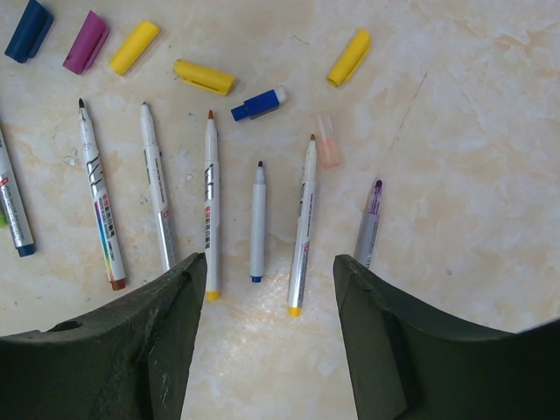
From the tips of the fingers, how far is it to the grey pen barrel seen at <370, 220>?
Answer: 0.126 m
Measured only along the gripper's pointing direction, how far away from the fingertips is the purple cap seen at <94, 32>?
Answer: 0.160 m
Measure the sideways offset of the yellow cap seen at <356, 50> from the jaws.
Answer: 0.059 m right
Q: how far are the fingertips from the blue cap seen at <36, 21>?
Answer: 0.229 m
How far is the yellow cap seen at <356, 50> beyond where the jaws currently end, along the gripper axis?
Answer: 0.164 m
Is the purple cap seen at <94, 32> found on the right side of the jaws from the camera's view? True or false?
Answer: False
